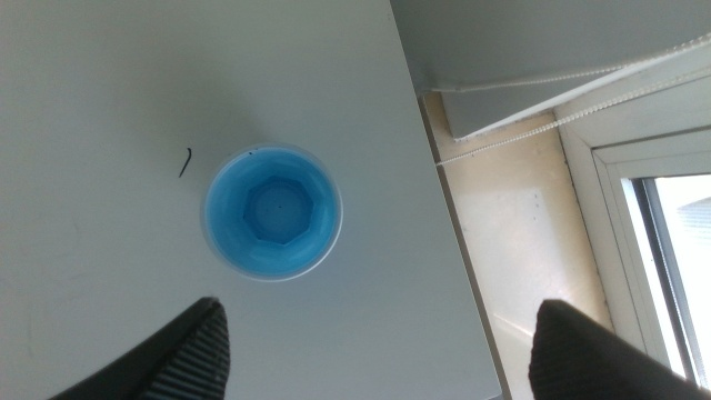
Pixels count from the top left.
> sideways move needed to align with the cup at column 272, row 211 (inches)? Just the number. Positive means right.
-2.4
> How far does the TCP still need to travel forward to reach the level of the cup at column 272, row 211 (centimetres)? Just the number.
21.4
